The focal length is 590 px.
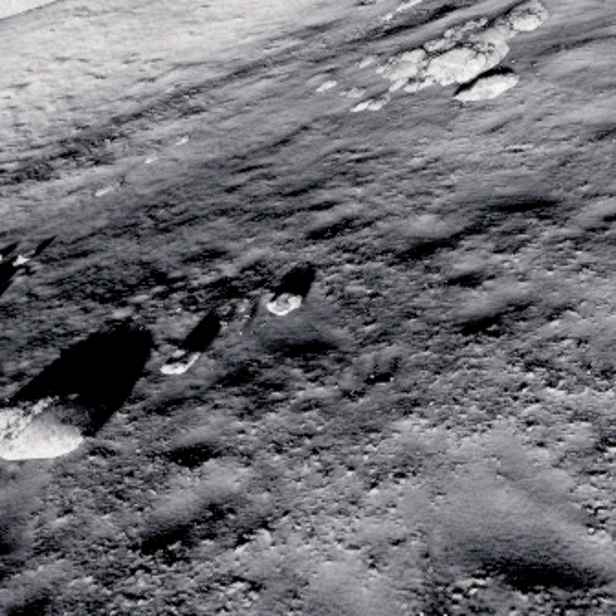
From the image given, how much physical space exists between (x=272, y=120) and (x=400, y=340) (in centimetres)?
1188

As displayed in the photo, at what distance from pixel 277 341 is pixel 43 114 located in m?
26.0

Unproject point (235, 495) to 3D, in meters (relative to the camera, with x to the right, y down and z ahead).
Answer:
(-0.70, 1.90, 6.29)

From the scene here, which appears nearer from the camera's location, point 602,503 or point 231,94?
point 602,503

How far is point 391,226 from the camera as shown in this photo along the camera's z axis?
9763 millimetres

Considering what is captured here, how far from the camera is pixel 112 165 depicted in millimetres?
19886

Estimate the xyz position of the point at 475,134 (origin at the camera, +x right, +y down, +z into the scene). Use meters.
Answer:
(3.40, -3.50, 11.27)

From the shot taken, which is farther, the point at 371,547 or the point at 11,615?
the point at 11,615

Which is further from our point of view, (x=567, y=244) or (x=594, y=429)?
(x=567, y=244)

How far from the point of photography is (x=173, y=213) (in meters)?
14.0

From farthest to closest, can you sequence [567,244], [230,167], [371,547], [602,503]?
[230,167]
[567,244]
[371,547]
[602,503]

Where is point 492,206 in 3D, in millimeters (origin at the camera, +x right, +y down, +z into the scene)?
(3013, -1664, 9136)

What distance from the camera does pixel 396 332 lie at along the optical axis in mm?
7533

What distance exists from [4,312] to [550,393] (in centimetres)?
1096

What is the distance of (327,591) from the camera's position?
16.8 ft

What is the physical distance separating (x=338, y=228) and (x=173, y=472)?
5.15 meters

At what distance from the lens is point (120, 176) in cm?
1823

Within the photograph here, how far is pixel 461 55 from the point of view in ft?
45.0

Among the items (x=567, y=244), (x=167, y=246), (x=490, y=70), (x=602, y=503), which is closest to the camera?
(x=602, y=503)

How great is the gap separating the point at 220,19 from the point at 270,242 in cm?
2603

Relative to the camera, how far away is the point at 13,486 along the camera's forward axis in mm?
7773

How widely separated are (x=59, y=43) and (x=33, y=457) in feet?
119

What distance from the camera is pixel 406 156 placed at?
38.3 ft
